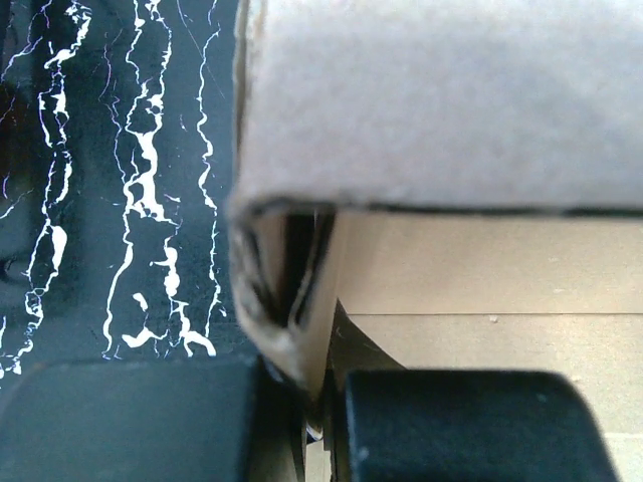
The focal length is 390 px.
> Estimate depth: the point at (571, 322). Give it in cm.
about 20.4 cm
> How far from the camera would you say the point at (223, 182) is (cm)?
about 23.7 cm
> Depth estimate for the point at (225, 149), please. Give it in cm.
about 24.4 cm
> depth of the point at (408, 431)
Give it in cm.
about 3.1 cm
